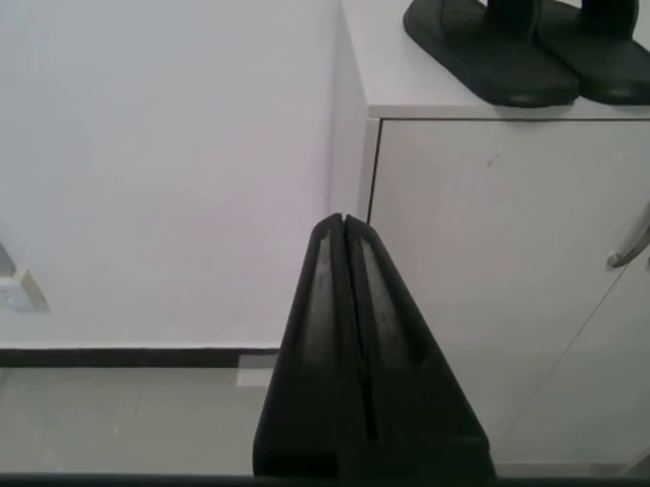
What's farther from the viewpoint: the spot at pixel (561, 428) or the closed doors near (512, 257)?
The more distant is the spot at pixel (561, 428).
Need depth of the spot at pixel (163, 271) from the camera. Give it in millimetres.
Close to 729 mm.
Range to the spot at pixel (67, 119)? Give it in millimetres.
546 mm, roughly.
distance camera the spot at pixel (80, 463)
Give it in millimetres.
It's roughly 761 mm from the lens.
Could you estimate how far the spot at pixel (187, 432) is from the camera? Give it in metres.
The depth is 0.824 m.
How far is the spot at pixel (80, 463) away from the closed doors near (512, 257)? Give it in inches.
Approximately 31.6 in.
